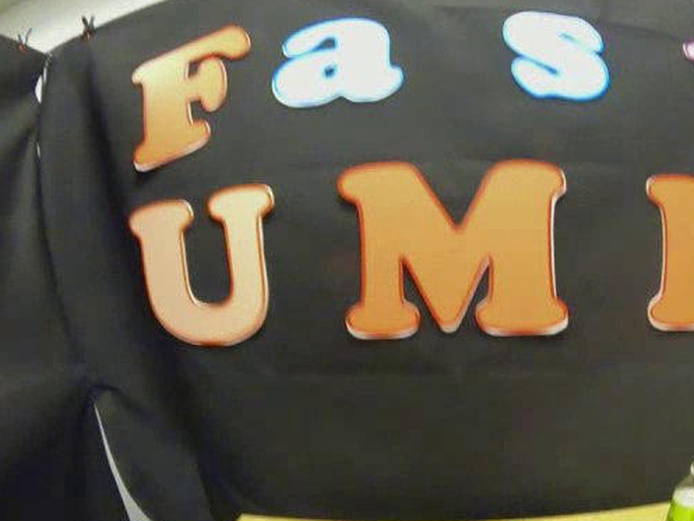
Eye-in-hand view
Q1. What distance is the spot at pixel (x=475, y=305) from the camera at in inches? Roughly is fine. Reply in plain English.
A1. In this image, the depth of the spot at pixel (x=475, y=305) is roughly 26 inches.

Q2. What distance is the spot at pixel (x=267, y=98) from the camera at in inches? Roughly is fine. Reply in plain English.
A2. Seen from the camera, the spot at pixel (x=267, y=98) lies at a depth of 29 inches.

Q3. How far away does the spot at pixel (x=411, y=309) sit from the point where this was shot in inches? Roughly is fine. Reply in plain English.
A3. Relative to the camera, the spot at pixel (x=411, y=309) sits at a depth of 27 inches.

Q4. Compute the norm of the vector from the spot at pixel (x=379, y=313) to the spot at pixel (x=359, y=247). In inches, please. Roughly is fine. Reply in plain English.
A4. The direct distance between the spot at pixel (x=379, y=313) and the spot at pixel (x=359, y=247) works out to 5 inches.

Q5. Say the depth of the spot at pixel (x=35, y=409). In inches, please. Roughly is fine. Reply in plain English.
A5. The spot at pixel (x=35, y=409) has a depth from the camera of 27 inches.

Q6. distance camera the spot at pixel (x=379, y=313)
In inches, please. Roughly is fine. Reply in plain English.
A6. The distance between the lens and the spot at pixel (x=379, y=313) is 27 inches.

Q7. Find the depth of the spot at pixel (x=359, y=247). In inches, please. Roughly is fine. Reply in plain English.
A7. Looking through the camera, the spot at pixel (x=359, y=247) is about 28 inches away.

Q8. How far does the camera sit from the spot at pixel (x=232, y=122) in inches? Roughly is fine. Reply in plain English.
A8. The distance between the lens and the spot at pixel (x=232, y=122) is 30 inches.

